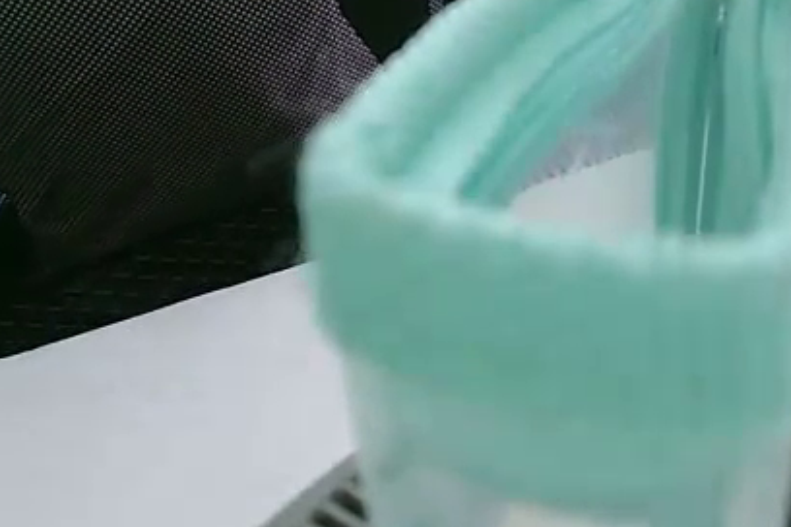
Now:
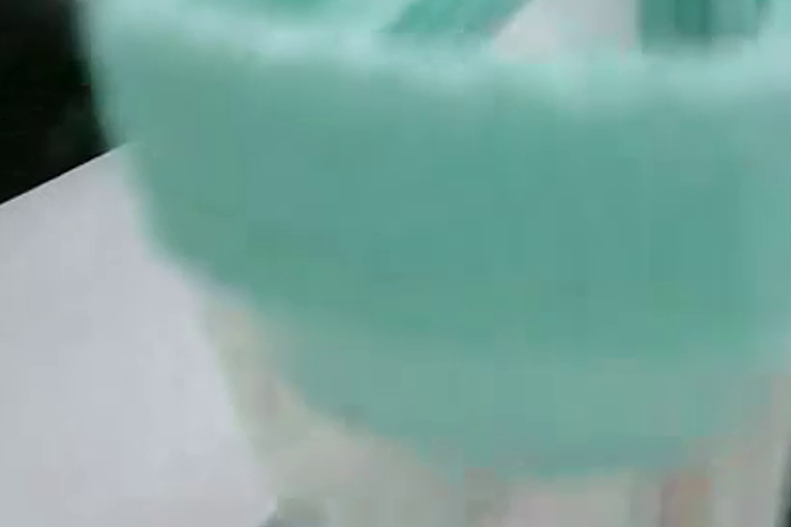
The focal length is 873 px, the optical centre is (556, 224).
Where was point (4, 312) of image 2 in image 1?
[259, 345]
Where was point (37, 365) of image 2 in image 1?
[281, 385]
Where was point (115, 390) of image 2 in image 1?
[343, 410]
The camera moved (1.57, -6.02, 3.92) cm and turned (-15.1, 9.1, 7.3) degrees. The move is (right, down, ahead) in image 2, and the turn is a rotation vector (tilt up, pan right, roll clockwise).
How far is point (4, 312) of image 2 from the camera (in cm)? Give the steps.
Same point in image 1: (259, 345)
Lens distortion: small
With the camera's turn undone = (259, 345) rotated by (15.1, -9.1, -7.3) degrees = (101, 163)
Disparity in y = 163 - 312 = -149 px
Pixels from centre = 163 - 224 = -61 px
Depth = (focal length * move down - pixels from centre * move ahead) / disparity = (873 * (-6.02) - (-61) * 3.92) / (-149) = (-5255.46 - (-239.12)) / (-149) = -5016.34 / (-149) = 33.7 cm
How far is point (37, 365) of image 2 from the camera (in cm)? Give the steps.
Same point in image 1: (281, 385)
Lens distortion: small
With the camera's turn undone = (281, 385) rotated by (15.1, -9.1, -7.3) degrees = (135, 200)
Disparity in y = 200 - 365 = -165 px
Pixels from centre = 200 - 224 = -24 px
Depth = (focal length * move down - pixels from centre * move ahead) / disparity = (873 * (-6.02) - (-24) * 3.92) / (-165) = (-5255.46 - (-94.08)) / (-165) = -5161.38 / (-165) = 31.3 cm
